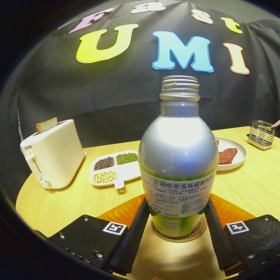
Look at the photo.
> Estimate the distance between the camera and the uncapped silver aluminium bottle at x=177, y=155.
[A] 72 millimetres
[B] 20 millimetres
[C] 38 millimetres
A
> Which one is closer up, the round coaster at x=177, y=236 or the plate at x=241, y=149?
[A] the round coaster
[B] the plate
A
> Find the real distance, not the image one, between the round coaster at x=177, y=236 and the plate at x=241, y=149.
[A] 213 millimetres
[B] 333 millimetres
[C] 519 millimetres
B
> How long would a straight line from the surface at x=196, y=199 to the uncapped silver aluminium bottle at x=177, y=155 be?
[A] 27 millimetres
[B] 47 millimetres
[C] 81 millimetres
B
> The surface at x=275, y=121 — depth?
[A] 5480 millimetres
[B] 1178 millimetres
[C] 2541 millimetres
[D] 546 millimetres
D
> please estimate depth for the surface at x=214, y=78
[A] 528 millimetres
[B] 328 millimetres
A
